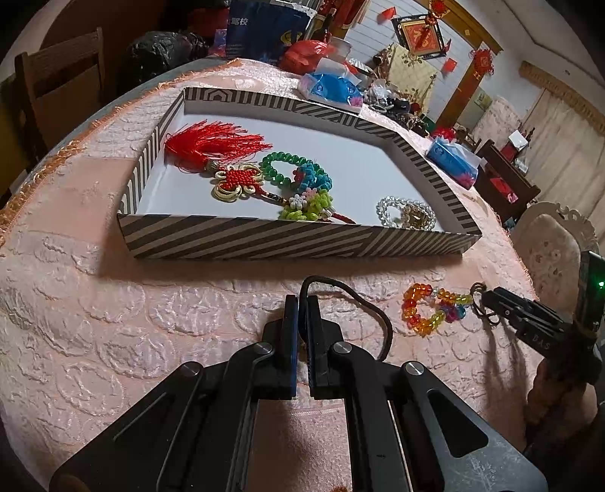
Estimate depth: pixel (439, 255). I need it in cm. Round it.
Depth: 21 cm.

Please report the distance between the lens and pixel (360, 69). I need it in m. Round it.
Approximately 0.66 m.

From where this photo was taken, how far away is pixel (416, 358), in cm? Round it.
Roughly 13 cm.

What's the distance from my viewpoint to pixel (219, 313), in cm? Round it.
I'd estimate 11 cm.

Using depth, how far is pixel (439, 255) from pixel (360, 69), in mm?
That's roughly 809 mm.

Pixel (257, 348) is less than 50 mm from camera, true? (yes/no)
no

